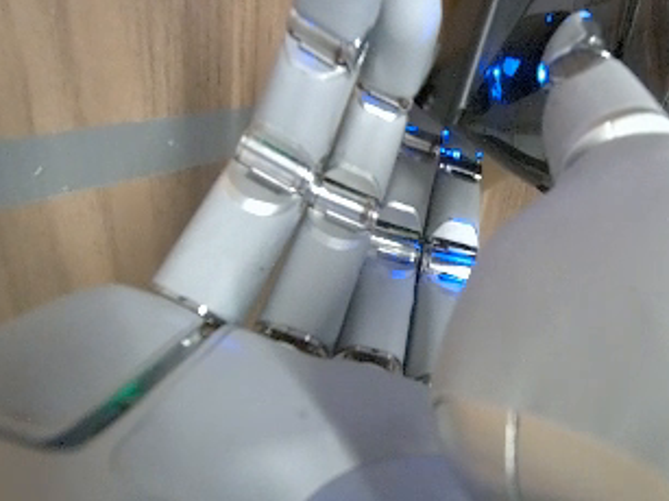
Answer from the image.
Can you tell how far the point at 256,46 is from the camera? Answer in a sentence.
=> It's 19.0 centimetres away.
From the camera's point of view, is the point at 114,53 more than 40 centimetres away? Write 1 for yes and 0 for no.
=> 0
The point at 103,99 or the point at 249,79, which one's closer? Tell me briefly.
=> The point at 103,99, I think.
